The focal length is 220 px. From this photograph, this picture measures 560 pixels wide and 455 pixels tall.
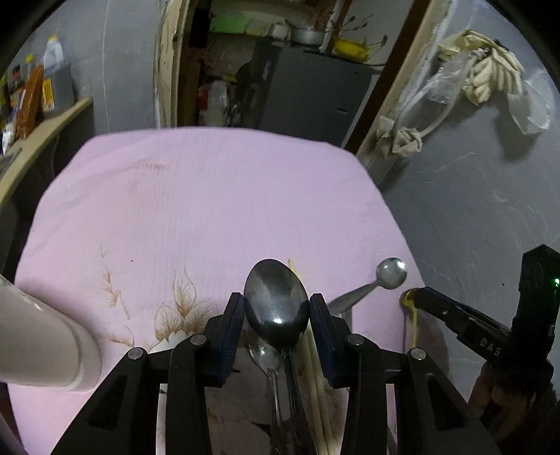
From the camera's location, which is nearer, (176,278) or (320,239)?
(176,278)

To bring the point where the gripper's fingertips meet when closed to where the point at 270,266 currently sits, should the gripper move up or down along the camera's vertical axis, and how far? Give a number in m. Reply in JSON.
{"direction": "up", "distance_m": 0.021}

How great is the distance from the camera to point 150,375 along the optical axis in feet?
0.197

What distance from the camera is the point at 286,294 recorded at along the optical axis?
0.386ft

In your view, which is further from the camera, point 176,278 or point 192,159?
point 192,159

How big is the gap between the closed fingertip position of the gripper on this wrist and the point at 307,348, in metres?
0.050

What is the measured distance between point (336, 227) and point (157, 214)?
180 millimetres

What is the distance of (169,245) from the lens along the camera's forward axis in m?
0.163

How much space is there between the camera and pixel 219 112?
124.5 cm

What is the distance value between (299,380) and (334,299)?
74 millimetres

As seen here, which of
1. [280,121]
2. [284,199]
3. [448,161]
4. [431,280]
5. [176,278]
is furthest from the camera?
[280,121]

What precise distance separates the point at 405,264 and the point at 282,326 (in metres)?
0.197

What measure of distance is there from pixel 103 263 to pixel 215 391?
0.430 ft

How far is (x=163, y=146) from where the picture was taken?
218 mm

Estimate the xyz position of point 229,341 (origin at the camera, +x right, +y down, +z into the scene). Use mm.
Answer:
(-20, 40, 82)

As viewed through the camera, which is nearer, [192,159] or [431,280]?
[192,159]

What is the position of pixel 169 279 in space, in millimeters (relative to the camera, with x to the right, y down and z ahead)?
(-82, 27, 149)

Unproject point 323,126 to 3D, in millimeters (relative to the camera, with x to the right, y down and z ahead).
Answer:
(240, -607, 976)

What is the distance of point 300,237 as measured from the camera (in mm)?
205

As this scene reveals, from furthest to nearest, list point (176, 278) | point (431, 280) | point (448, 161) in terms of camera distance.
1. point (431, 280)
2. point (448, 161)
3. point (176, 278)

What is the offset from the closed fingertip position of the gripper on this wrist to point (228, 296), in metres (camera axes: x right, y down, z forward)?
(-0.035, 0.004, 0.024)

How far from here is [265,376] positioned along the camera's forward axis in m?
0.127

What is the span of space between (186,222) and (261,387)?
0.482 ft

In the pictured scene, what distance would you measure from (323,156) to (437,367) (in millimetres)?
311

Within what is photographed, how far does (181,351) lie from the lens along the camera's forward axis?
67mm

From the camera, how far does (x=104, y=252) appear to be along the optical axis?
0.453ft

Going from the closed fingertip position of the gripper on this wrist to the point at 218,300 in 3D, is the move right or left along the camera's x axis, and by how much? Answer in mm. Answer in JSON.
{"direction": "left", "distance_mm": 43}
